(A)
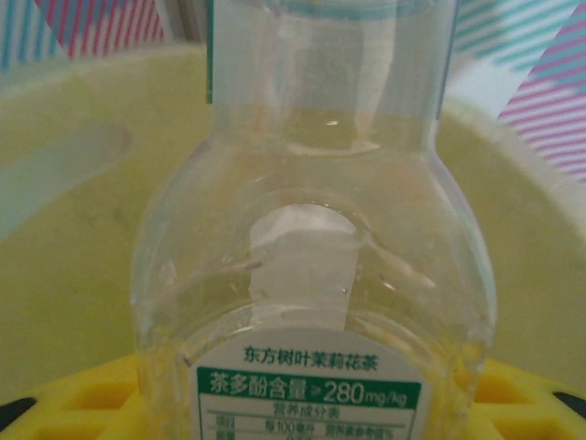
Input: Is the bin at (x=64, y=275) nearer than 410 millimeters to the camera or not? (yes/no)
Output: Yes.
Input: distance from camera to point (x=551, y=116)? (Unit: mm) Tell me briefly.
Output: The camera is 238 millimeters from point (x=551, y=116).
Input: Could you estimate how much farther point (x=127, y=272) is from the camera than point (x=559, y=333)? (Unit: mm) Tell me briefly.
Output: 125 millimeters behind.
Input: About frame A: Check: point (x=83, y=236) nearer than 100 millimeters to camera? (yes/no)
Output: No.
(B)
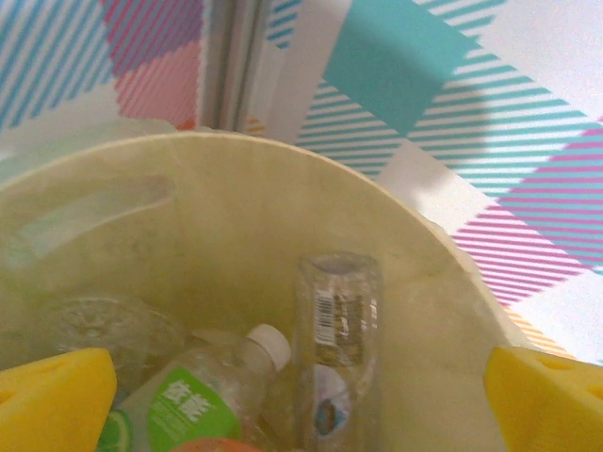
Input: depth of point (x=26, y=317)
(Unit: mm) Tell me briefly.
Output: It's roughly 190 millimeters from the lens.
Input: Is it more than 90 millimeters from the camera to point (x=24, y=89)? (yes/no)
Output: Yes.
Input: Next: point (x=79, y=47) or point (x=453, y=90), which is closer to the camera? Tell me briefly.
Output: That would be point (x=79, y=47).
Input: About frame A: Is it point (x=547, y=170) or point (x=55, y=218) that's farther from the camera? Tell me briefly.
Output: point (x=55, y=218)
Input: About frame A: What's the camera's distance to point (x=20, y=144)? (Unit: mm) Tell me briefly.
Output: Approximately 148 millimeters.
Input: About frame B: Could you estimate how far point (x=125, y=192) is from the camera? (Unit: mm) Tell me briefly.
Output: It's roughly 193 millimeters from the lens.
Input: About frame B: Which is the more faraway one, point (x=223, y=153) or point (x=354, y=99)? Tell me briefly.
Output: That's point (x=354, y=99).
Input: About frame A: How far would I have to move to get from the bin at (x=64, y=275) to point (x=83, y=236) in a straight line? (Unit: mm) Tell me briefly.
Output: Somewhere around 25 millimeters.
